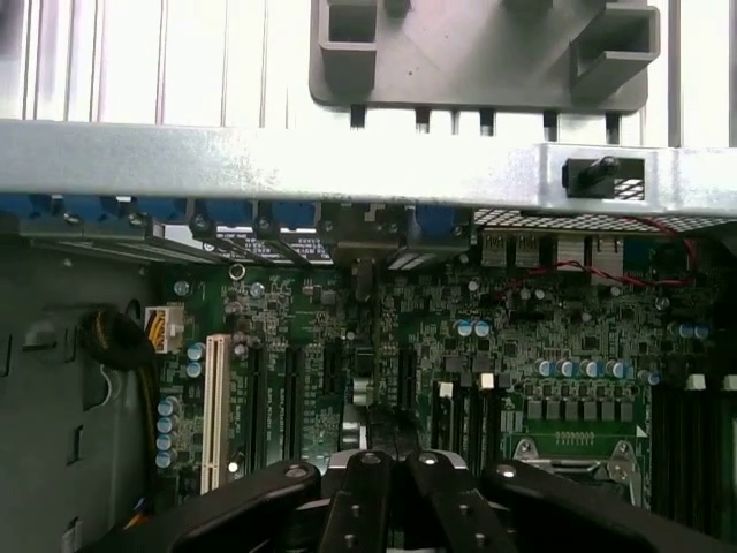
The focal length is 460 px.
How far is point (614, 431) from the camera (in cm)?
25.0
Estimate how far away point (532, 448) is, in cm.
24.8
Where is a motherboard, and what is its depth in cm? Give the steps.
Pixel: (538, 371)
Edge pixels: (160, 375), (661, 381)
Apparent size = √((661 − 160)² + (381 − 375)²) = 501 px
Actual size ≈ 27.4 cm
Distance = focal length × actual size ÷ apparent size = 460 × 27.4 ÷ 501 = 25.2 cm
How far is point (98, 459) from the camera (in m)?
0.203
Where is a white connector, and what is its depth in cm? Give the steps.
Pixel: (167, 340)
Edge pixels: (164, 307), (164, 353)
Apparent size = 353 − 307 = 46 px
Actual size ≈ 2.3 cm
Distance = focal length × actual size ÷ apparent size = 460 × 2.3 ÷ 46 = 23.0 cm
